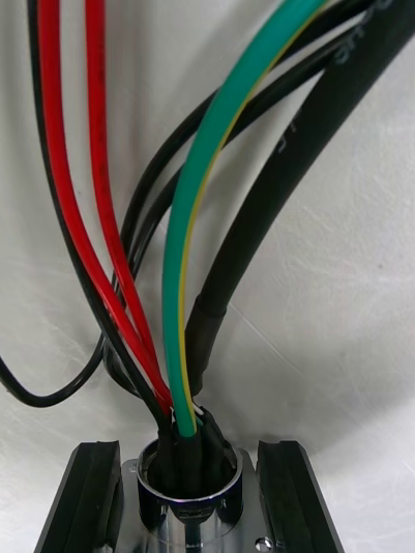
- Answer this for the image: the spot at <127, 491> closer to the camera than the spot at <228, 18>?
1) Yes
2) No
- 2
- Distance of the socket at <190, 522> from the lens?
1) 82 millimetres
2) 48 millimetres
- 1
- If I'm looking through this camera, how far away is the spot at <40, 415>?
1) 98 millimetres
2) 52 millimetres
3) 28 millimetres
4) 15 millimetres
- 1
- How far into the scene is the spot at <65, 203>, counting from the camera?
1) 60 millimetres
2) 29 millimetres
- 1
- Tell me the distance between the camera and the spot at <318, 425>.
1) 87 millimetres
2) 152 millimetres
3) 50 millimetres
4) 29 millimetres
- 1
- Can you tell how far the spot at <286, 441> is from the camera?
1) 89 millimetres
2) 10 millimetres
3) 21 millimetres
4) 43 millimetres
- 1
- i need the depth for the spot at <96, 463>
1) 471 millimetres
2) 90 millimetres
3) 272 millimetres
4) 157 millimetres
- 2
